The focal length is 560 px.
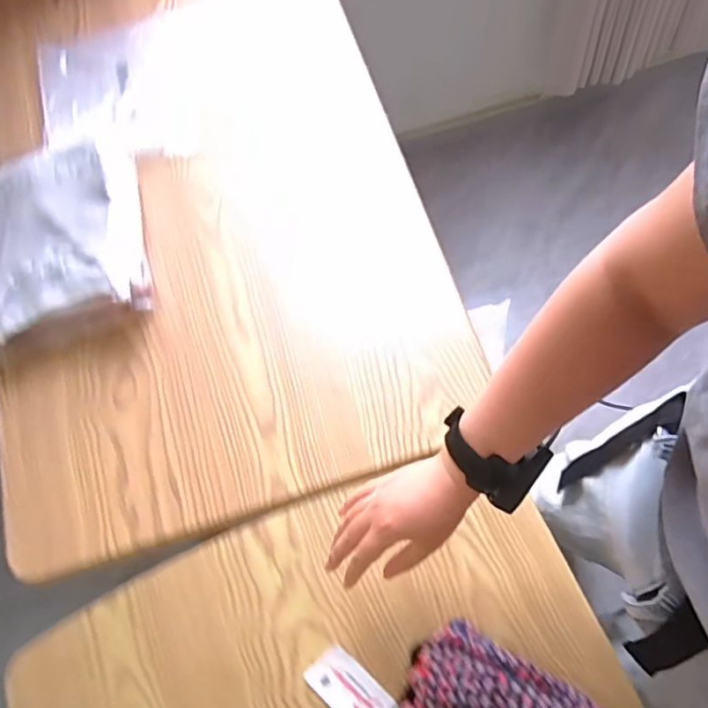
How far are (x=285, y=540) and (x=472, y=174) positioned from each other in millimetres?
1344

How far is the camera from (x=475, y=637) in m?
0.495

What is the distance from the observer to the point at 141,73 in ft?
3.311

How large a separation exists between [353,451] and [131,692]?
343 millimetres

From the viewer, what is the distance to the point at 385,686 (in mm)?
516

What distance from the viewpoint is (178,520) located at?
63.4 cm

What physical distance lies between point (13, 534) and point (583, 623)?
0.628 meters

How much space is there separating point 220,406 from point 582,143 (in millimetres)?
1448

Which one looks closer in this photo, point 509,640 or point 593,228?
point 509,640

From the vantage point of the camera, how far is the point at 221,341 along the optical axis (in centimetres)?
74.5

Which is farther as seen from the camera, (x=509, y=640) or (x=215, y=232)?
(x=215, y=232)

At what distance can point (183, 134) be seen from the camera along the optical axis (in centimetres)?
105.9

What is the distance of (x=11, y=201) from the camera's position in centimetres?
81.5

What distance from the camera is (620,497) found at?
47.7cm

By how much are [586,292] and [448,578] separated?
0.344m

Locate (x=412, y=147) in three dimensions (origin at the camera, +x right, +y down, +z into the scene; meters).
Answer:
(0.180, -0.562, 1.722)

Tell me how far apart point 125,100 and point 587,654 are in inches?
38.65

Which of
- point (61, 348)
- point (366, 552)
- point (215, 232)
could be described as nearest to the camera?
point (366, 552)

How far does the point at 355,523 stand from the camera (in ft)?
1.575

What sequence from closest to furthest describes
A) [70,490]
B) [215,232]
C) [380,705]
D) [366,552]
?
[366,552] < [380,705] < [70,490] < [215,232]

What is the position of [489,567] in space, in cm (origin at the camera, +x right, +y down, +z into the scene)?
(14.5, 23.1, 55.7)

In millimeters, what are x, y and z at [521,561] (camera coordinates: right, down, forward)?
(181, 225, 557)

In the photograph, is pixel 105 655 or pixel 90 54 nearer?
pixel 105 655
